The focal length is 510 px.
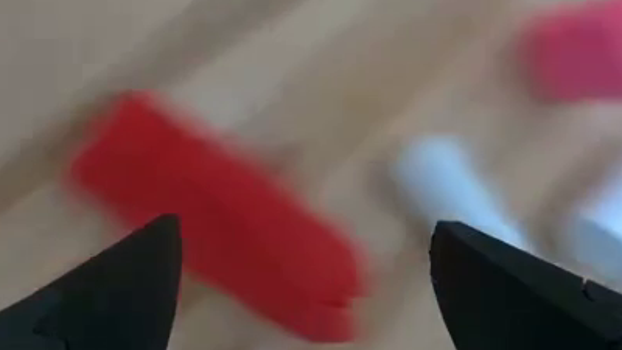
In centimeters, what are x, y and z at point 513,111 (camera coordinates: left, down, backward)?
(-9.8, -3.2, -25.5)

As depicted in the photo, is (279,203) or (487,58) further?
(487,58)

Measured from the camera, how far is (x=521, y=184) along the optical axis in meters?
0.262

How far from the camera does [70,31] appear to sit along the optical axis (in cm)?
16.2

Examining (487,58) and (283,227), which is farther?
(487,58)

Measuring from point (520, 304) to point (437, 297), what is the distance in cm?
2.8

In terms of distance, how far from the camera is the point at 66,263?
0.552ft

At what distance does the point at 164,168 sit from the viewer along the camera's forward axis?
6.41 inches

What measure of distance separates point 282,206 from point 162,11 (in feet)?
0.270

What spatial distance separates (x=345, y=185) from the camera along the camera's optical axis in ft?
0.708

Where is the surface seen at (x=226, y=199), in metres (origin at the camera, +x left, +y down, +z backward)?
(0.029, 0.008, -0.167)

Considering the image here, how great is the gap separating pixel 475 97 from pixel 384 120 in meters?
0.051

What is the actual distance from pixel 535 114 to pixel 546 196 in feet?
0.141

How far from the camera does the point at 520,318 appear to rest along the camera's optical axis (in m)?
0.080

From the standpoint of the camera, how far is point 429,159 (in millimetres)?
211

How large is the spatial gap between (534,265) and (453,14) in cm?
17.5

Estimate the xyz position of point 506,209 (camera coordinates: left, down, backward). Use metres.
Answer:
(-0.095, 0.016, -0.258)

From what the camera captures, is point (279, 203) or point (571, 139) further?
point (571, 139)

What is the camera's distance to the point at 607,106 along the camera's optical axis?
0.285 metres

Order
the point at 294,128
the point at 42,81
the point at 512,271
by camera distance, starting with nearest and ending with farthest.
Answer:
1. the point at 512,271
2. the point at 42,81
3. the point at 294,128

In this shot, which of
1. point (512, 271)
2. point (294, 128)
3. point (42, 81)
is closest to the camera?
point (512, 271)

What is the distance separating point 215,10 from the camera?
18.4cm

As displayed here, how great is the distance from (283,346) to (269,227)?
64mm
